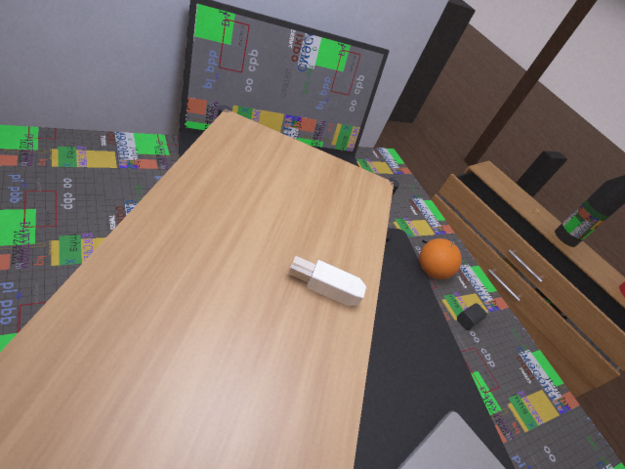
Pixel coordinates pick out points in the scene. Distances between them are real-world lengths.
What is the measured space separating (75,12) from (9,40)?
99 mm

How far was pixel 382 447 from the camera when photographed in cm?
45.3

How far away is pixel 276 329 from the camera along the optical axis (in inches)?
9.64

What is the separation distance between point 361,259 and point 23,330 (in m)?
0.21

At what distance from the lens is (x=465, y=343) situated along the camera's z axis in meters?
0.60

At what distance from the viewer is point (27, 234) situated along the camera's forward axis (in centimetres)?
49.9

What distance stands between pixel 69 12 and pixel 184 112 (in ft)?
0.63

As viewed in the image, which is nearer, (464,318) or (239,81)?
(464,318)

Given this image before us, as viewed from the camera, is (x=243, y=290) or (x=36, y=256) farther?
(x=36, y=256)

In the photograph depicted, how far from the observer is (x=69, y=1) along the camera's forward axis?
1.913 ft

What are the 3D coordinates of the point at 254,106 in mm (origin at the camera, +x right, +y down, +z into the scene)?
(-99, -220, 711)

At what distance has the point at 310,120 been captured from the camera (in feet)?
2.48

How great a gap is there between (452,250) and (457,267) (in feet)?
0.09

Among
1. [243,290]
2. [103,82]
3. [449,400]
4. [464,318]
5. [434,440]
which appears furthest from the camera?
[103,82]

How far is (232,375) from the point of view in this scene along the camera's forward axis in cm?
21.8

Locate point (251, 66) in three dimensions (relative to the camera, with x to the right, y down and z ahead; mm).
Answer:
(-98, -273, 672)

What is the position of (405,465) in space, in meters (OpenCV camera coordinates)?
(0.101, 0.248, 0.435)

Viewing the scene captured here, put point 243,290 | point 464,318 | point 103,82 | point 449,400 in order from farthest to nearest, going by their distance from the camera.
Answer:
point 103,82 > point 464,318 > point 449,400 > point 243,290

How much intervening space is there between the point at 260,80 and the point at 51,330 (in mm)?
571

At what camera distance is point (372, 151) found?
0.89 meters

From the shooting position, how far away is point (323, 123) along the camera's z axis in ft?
2.51

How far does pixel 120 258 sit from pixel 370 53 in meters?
0.61

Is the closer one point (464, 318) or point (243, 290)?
point (243, 290)
